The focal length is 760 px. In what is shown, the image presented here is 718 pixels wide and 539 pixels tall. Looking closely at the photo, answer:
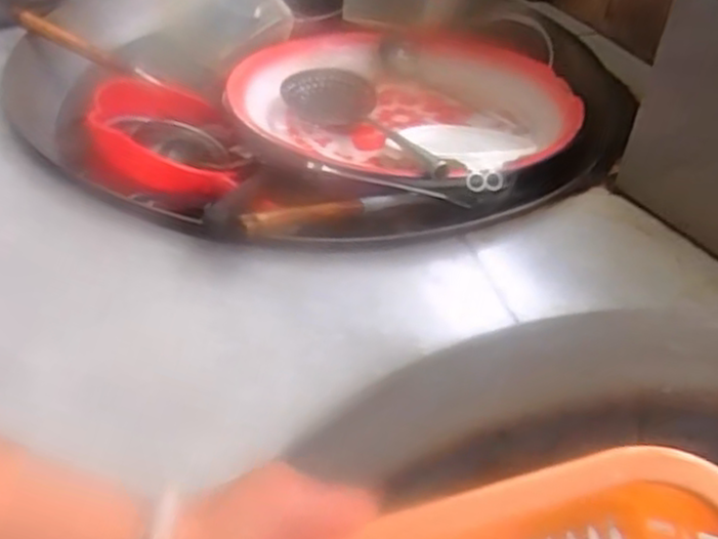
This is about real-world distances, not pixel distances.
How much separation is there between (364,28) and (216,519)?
0.995m

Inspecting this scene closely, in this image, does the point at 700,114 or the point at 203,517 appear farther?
the point at 700,114

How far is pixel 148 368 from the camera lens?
61.1cm

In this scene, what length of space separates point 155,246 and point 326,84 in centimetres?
43.6

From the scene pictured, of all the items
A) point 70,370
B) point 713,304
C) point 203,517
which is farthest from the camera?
point 713,304

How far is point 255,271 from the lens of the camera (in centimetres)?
69.6

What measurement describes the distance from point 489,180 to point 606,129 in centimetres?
28.1

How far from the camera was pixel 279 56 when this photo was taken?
3.700 feet

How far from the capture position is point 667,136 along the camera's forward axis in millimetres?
794

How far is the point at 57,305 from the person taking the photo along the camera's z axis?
2.129 feet

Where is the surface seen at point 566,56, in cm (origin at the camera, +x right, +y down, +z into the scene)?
(29.8, -30.5, 109.3)

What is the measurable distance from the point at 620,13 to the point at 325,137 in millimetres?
539

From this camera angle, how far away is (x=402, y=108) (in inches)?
41.84

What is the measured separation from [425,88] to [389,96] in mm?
78

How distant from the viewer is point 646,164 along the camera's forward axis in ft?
2.686

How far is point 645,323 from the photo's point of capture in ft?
2.151

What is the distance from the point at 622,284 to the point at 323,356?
0.292 metres

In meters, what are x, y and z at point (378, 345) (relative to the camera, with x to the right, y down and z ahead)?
(0.016, 0.063, 0.628)

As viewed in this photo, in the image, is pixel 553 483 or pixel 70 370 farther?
pixel 70 370

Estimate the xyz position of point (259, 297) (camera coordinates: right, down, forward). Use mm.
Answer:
(-87, 25, 669)

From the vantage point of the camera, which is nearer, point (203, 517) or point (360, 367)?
point (203, 517)

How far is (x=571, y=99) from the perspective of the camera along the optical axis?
1.032 m

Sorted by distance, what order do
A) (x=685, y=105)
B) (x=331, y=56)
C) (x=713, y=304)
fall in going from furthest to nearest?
1. (x=331, y=56)
2. (x=685, y=105)
3. (x=713, y=304)
